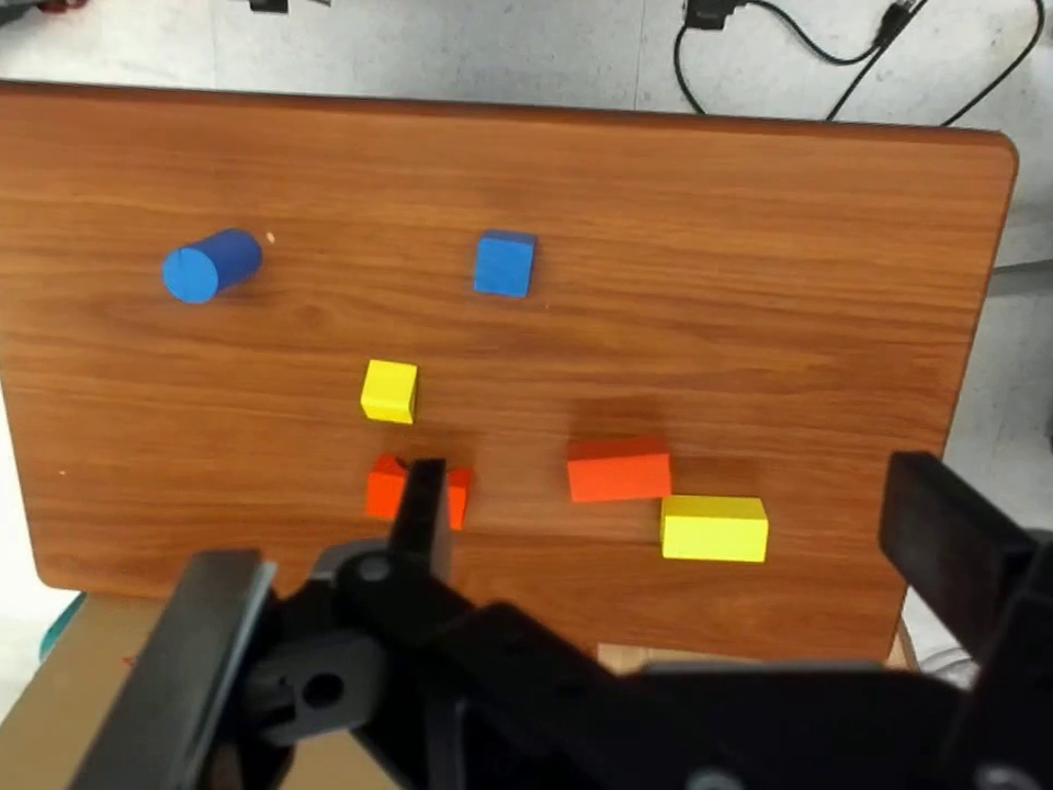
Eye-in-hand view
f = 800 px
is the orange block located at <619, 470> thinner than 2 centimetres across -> no
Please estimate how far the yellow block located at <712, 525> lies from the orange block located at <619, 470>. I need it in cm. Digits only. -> 6.5
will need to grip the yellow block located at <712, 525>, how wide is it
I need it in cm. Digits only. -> 3.8
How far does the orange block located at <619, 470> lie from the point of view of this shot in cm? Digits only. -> 47.9
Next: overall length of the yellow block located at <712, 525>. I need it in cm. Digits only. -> 6.3
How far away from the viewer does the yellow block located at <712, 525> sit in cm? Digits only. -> 48.2
